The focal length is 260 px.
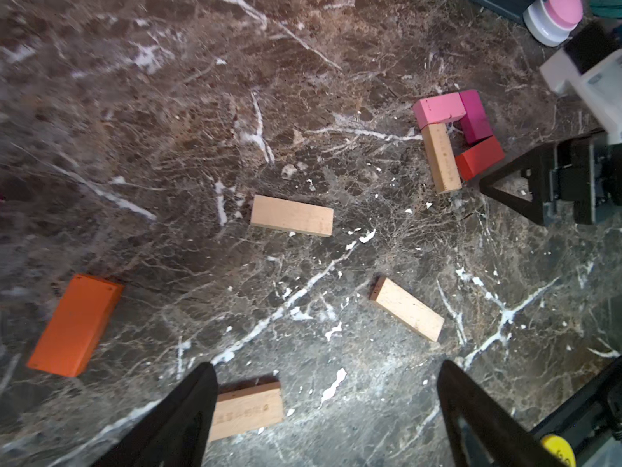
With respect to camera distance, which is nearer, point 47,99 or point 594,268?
point 47,99

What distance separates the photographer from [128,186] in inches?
8.97

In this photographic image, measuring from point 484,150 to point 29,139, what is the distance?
1.458 ft

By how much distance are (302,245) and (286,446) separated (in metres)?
0.160

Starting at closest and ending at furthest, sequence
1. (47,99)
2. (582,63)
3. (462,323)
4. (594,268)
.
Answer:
(582,63) < (47,99) < (462,323) < (594,268)

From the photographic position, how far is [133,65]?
0.243 meters

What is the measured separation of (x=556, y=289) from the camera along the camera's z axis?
0.317 m

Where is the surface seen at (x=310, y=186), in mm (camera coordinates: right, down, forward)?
(0, -44, 264)

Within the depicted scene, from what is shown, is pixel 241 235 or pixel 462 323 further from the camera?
pixel 462 323

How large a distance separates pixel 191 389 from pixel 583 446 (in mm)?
450

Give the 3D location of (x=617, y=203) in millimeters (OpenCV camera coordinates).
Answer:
(254, -23, 203)

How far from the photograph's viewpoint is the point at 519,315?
0.299m

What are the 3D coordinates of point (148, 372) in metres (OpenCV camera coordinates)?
(-0.126, 0.101, 0.213)

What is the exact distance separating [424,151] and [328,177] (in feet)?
0.417

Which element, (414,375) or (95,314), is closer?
(95,314)

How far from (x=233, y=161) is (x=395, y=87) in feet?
0.690

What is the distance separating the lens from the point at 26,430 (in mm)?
193

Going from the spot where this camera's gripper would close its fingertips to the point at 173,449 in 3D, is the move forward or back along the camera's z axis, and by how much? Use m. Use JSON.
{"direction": "back", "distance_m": 0.020}

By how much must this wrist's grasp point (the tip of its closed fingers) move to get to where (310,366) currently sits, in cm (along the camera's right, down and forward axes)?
(-0.5, 6.4, 14.3)

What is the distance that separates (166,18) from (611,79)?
15.42 inches

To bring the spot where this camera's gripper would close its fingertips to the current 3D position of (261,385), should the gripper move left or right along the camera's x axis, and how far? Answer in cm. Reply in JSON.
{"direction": "left", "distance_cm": 4.6}

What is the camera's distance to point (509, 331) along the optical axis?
292mm

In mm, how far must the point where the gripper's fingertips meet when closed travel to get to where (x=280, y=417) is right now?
151

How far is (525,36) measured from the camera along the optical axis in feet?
1.235

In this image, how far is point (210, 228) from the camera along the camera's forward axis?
23.8 centimetres

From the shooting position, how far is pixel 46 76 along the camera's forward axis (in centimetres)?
22.6

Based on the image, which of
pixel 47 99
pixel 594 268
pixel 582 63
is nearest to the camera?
pixel 582 63
